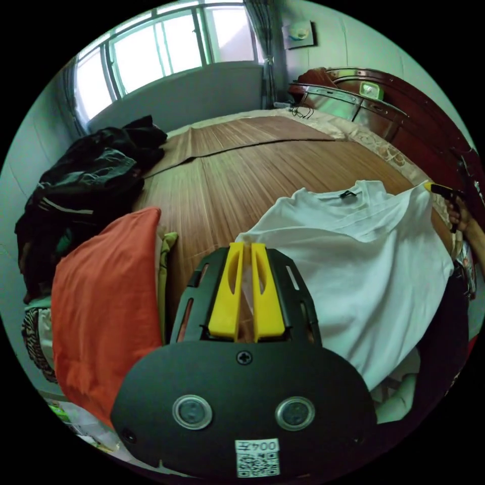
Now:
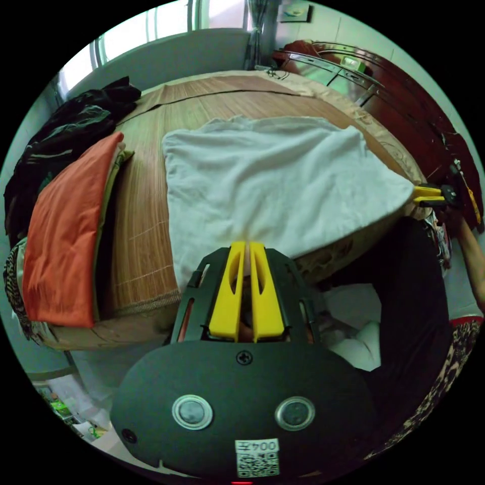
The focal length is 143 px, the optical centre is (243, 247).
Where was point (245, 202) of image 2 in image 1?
[339, 337]
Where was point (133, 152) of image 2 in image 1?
[177, 237]
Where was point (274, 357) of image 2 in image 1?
on the gripper
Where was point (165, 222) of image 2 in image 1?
hidden
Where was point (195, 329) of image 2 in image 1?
on the gripper
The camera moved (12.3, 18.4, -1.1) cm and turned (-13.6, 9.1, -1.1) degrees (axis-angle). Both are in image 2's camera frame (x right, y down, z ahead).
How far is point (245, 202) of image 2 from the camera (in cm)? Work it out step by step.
Match in image 1: (339, 337)
Lens distortion: too large to triangulate
Depth by eye ≈ 24.4 cm
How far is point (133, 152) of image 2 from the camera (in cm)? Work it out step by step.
Match in image 1: (177, 237)
Lens distortion: too large to triangulate
Depth by eye ≈ 29.6 cm
